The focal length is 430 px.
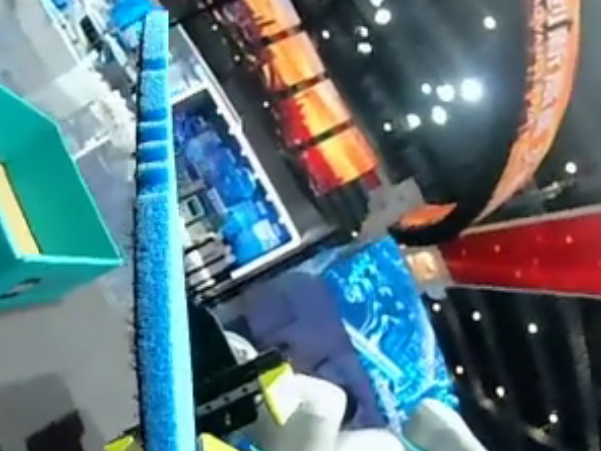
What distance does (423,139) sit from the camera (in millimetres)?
6184

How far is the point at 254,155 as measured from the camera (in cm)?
649.0

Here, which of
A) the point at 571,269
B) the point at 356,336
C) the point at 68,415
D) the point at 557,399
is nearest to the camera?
the point at 68,415

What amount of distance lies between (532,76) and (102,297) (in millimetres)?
4790

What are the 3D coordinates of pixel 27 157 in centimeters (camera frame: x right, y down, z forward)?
(-49.5, -14.3, 67.7)

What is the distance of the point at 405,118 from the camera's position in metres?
6.335

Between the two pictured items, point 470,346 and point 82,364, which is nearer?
point 82,364

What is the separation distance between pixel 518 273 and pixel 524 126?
71.16 inches

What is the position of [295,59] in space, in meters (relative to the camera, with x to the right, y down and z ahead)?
(0.017, -2.672, 6.626)

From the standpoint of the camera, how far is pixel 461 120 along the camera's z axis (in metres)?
5.358

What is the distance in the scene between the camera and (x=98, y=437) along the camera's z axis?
1.806 ft

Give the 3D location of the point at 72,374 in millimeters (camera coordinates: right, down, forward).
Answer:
(-355, 233, 578)

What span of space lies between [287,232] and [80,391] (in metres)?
5.980

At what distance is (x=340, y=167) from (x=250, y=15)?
286.5cm

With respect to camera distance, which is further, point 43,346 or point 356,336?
point 356,336

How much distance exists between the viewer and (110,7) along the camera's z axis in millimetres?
5589

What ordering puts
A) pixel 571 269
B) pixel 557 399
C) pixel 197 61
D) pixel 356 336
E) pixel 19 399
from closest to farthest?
pixel 19 399, pixel 356 336, pixel 571 269, pixel 557 399, pixel 197 61

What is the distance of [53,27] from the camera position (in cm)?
432.5

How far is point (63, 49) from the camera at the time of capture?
445.4 cm

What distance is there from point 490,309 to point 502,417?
1911 mm

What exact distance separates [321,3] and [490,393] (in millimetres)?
6920

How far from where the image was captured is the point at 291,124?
21.775ft

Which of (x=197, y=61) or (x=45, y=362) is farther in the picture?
(x=197, y=61)
